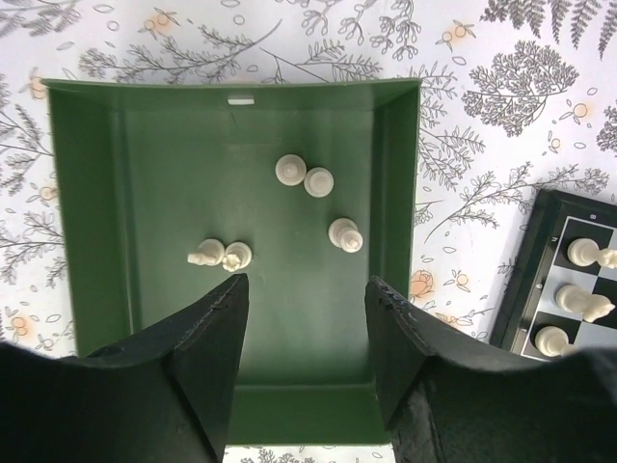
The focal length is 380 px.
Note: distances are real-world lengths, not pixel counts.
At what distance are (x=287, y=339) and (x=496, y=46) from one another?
0.238 metres

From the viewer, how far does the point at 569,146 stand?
9.80 inches

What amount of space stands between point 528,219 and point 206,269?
0.731 ft

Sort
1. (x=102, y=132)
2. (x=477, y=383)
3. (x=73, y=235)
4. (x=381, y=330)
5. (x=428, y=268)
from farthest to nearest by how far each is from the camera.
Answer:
1. (x=428, y=268)
2. (x=102, y=132)
3. (x=73, y=235)
4. (x=381, y=330)
5. (x=477, y=383)

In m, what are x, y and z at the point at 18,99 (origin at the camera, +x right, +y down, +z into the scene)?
(-0.188, -0.087, 0.240)

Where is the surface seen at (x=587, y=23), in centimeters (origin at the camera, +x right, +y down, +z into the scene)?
(17.8, -13.5, 23.9)

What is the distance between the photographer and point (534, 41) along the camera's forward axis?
240 mm

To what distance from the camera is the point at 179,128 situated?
24.3cm

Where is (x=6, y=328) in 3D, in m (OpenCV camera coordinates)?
(-0.213, 0.066, 0.261)

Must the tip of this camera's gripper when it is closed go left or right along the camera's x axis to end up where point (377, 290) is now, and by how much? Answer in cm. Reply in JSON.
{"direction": "right", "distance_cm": 2.4}

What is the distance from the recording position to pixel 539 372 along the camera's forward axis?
42 mm

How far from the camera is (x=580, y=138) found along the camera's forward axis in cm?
24.8

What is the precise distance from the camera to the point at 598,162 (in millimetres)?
251

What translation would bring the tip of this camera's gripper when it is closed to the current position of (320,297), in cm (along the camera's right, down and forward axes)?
(0.9, 2.4, 11.0)

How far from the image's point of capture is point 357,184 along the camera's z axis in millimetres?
249

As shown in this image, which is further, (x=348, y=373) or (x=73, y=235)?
(x=348, y=373)

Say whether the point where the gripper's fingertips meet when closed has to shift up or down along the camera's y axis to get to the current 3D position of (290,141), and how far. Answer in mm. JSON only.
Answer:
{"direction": "up", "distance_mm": 80}

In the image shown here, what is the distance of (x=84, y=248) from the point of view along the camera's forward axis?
0.687 ft

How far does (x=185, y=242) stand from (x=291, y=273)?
0.245 feet

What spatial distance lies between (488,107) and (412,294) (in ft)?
0.441

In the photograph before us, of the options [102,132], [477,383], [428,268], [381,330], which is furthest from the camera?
[428,268]

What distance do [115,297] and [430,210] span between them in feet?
0.706

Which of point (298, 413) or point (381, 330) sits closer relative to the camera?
point (381, 330)

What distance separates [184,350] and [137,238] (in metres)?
0.199

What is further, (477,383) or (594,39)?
(594,39)

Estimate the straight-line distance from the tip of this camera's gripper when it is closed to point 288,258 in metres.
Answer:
0.107

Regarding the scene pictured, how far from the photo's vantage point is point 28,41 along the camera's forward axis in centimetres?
23.5
